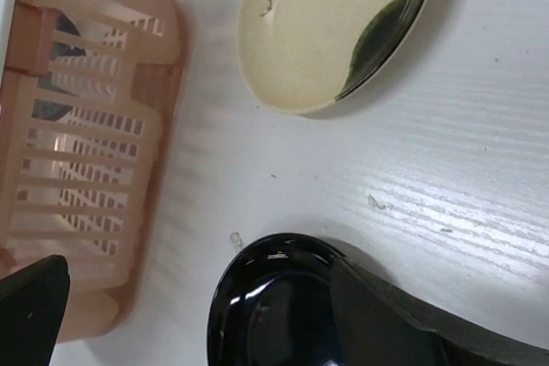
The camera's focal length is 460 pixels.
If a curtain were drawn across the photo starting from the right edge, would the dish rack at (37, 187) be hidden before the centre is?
No

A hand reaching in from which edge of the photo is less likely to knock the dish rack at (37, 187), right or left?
Right

